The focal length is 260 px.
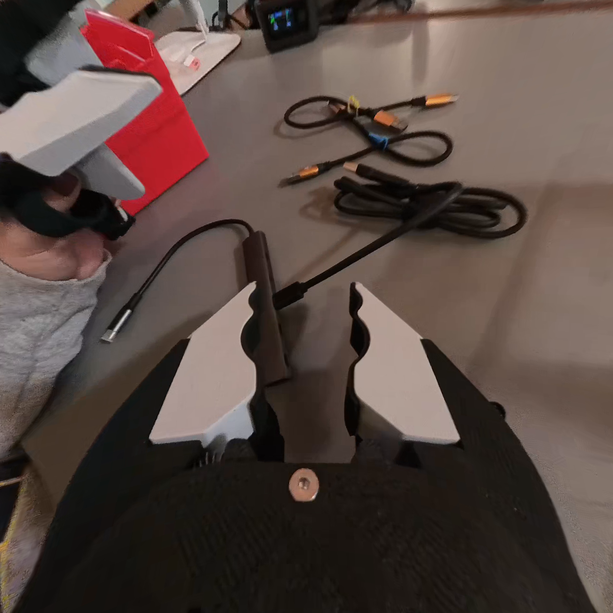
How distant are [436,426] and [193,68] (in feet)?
1.804

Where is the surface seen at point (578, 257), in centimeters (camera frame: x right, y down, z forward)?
(16.5, -3.0, 15.6)

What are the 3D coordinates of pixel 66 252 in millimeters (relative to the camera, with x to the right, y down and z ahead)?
(-159, -36, 170)

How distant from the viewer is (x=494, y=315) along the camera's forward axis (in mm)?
154

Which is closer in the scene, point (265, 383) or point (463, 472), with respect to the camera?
point (463, 472)

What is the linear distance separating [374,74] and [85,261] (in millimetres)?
341

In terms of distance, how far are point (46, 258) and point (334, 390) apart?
19.9 cm

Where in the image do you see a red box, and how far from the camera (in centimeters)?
(149, 132), 24.2 centimeters

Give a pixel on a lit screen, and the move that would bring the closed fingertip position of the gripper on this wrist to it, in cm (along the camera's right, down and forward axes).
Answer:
(285, 23), offset (-2.7, -35.6, 18.2)

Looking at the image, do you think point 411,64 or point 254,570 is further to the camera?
point 411,64

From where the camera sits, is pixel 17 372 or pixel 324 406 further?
pixel 17 372

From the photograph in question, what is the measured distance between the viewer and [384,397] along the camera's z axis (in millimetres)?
72

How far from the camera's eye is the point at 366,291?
0.397 feet

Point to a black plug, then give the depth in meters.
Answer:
(288,296), 0.171 meters

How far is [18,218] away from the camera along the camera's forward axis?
126 millimetres

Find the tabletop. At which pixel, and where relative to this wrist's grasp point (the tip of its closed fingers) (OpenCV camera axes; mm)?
(497, 315), offset (114, 19, 0)

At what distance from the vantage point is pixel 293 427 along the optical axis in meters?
0.156

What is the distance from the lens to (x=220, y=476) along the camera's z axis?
0.051 m

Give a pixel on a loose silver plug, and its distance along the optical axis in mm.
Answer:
(114,328), 212 mm

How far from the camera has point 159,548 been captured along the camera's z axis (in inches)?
1.68

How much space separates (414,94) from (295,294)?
249mm

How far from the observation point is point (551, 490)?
11.7cm

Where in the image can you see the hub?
(263, 298)
